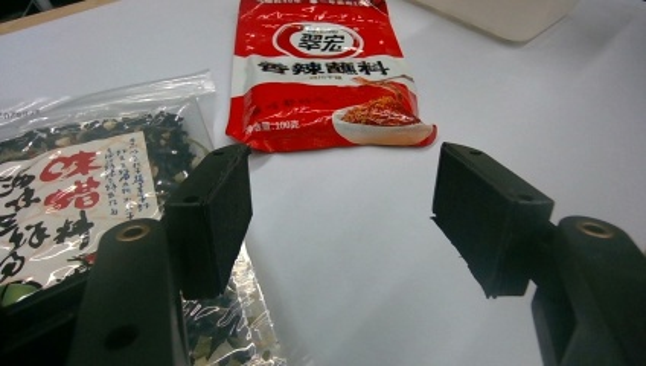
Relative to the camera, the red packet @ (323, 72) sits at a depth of 10.9in.
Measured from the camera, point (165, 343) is 1.9in away.
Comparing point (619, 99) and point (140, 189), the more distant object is point (619, 99).
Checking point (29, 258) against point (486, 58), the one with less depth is point (29, 258).
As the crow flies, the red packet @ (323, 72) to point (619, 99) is 10.2in.
